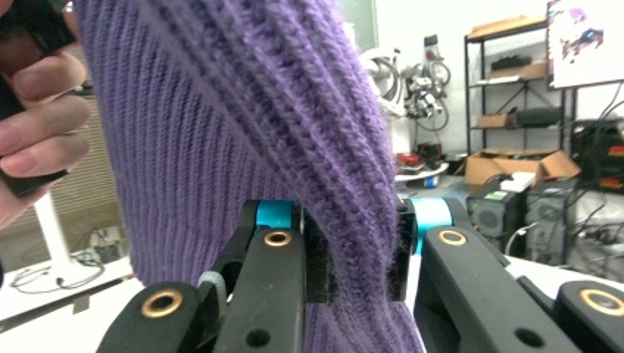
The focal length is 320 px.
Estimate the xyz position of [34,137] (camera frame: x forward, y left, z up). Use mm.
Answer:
(153, 134, 18)

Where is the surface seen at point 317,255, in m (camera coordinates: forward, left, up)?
(0.084, -0.001, -0.021)

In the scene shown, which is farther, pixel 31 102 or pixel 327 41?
pixel 31 102

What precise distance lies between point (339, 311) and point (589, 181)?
2.890 m

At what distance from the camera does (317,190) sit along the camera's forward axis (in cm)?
7.5

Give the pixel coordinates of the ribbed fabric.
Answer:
(242, 109)

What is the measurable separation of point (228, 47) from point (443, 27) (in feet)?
11.869

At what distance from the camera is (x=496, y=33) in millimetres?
2577

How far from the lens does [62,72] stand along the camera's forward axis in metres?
0.166

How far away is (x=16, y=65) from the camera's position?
16.6 centimetres

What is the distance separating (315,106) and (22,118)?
0.159 meters

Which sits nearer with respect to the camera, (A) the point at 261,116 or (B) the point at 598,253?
(A) the point at 261,116

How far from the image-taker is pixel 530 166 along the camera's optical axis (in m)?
2.164

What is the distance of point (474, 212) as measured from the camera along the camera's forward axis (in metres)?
1.463

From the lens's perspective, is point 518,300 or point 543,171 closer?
point 518,300

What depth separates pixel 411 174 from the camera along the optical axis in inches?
111.99

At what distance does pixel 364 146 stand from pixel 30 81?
176 millimetres

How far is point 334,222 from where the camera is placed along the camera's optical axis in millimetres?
77
